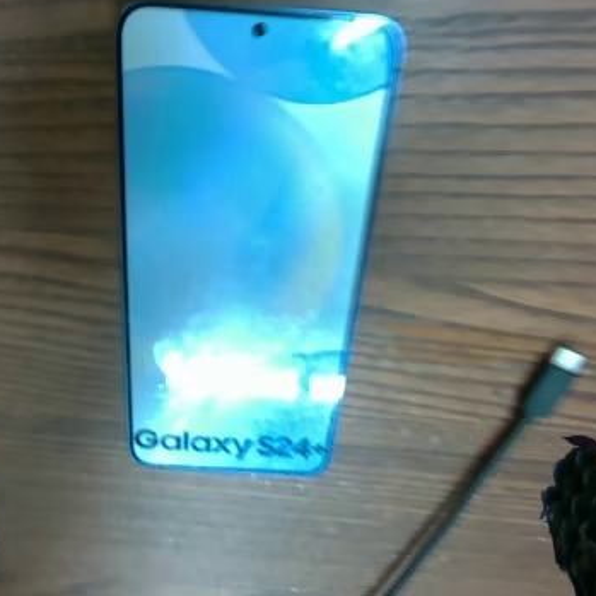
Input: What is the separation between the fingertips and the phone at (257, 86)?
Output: Approximately 10.4 centimetres.
